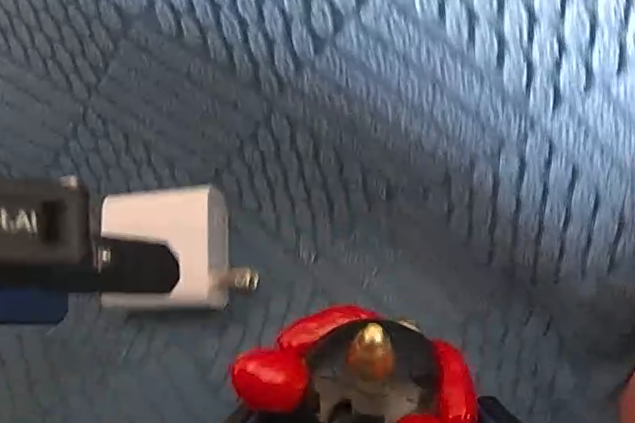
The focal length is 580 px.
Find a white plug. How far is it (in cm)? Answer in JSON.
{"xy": [189, 216], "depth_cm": 23.3}
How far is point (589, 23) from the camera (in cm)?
13.1
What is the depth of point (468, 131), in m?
0.175
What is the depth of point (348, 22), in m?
0.162
